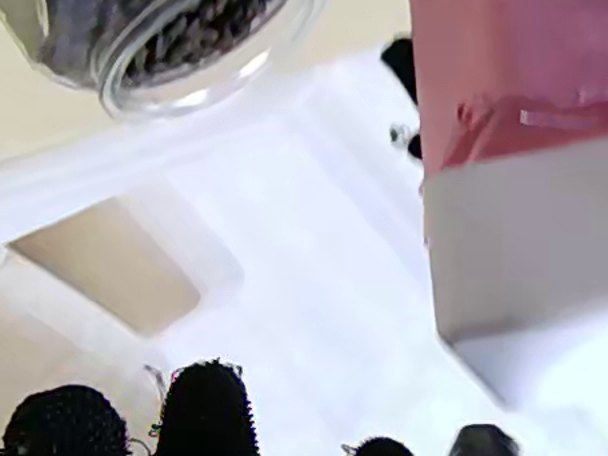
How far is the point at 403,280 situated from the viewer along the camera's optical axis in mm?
704

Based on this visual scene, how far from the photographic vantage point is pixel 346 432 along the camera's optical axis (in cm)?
58.9

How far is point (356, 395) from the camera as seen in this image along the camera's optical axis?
2.007 feet

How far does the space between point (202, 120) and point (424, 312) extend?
0.904ft

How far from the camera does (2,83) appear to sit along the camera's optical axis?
19.95 inches

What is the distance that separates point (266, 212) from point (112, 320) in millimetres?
179

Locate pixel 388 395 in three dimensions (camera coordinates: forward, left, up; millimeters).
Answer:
(625, -75, -147)

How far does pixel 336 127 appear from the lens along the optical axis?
78.9cm

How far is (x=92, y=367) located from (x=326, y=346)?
189 mm

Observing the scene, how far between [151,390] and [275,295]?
13.9 centimetres

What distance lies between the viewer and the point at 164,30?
0.283 metres

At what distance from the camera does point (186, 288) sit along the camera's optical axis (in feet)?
1.989

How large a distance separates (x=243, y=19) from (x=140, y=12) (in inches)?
2.09

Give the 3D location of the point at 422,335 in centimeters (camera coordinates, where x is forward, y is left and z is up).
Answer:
(67.5, -11.3, -10.2)

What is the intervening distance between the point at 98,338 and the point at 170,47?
0.320 metres

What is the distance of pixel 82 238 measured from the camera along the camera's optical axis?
1.963 feet

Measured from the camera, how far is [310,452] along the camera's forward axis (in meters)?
0.566

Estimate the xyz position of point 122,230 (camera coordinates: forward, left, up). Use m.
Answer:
(0.616, 0.143, -0.003)
